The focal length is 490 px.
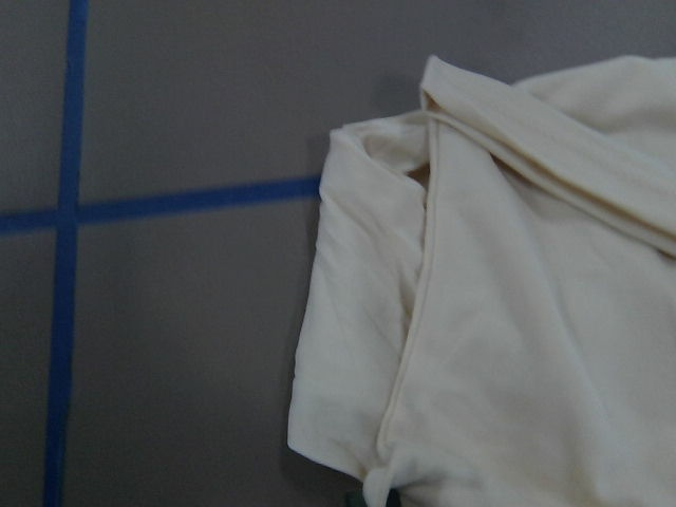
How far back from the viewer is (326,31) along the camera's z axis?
278mm

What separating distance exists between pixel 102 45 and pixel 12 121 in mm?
67

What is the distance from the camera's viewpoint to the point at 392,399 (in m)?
0.20

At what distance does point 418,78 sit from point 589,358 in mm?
160

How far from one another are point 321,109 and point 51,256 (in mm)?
155

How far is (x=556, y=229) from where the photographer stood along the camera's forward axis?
0.741 ft

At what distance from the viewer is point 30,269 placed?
9.55 inches

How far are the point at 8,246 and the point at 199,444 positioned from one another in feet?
0.47

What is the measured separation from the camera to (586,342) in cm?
20.9

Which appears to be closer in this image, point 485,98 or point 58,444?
point 58,444

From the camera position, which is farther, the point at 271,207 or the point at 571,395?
the point at 271,207

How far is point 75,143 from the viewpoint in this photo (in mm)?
265

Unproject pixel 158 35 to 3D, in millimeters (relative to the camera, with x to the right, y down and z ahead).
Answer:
(-105, -129, 287)

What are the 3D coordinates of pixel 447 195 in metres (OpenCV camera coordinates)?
(0.051, -0.028, 0.230)

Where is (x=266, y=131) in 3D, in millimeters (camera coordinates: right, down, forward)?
(-38, -66, 258)

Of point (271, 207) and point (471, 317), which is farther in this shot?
point (271, 207)

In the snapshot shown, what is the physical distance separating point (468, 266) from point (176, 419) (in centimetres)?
14.4

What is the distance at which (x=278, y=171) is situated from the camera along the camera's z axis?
9.79 inches

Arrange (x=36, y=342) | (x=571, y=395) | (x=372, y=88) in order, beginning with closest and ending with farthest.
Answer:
(x=571, y=395) < (x=36, y=342) < (x=372, y=88)

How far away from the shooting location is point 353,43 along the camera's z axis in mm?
273

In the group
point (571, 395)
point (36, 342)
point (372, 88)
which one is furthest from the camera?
point (372, 88)

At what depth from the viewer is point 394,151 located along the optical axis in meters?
0.24

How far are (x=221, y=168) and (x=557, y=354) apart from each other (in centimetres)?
17.9
